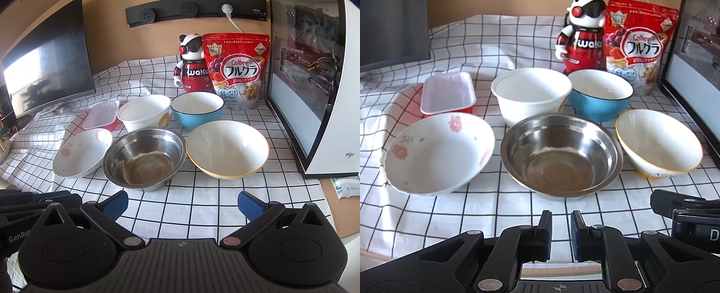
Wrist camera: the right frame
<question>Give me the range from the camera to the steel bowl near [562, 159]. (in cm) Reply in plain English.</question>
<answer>The steel bowl near [562, 159] is at a depth of 38.1 centimeters.</answer>
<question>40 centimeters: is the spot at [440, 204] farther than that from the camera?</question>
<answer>No</answer>
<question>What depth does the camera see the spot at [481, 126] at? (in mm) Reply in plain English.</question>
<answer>Seen from the camera, the spot at [481, 126] lies at a depth of 386 millimeters.</answer>
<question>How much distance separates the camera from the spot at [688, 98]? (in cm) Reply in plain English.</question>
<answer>Relative to the camera, the spot at [688, 98] sits at a depth of 48.9 centimeters.</answer>
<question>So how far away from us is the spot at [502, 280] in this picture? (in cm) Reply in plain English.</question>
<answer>In this image, the depth of the spot at [502, 280] is roughly 6.1 centimeters.</answer>
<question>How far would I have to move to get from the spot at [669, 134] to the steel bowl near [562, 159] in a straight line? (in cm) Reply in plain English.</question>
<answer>The vector from the spot at [669, 134] to the steel bowl near [562, 159] has a length of 19.7 centimeters.</answer>
